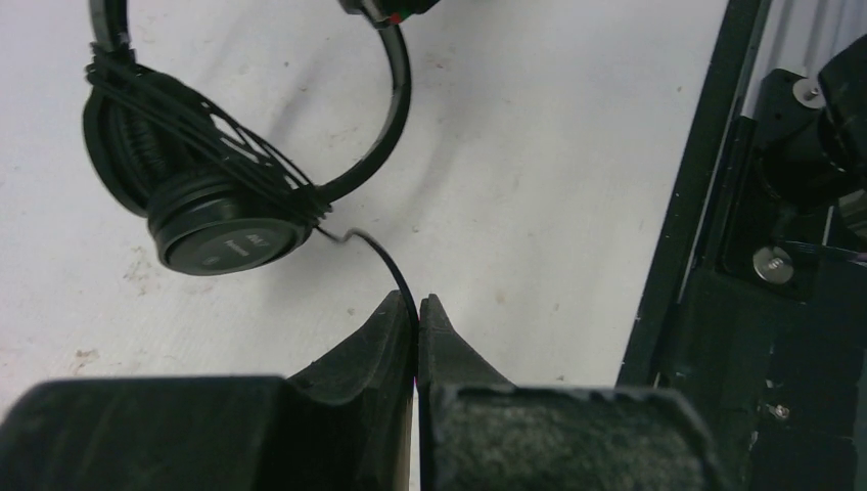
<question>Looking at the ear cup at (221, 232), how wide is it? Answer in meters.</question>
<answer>0.06 m.</answer>
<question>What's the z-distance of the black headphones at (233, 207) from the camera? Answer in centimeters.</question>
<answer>20 cm.</answer>
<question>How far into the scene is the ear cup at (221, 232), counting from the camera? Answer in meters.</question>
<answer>0.20 m.</answer>
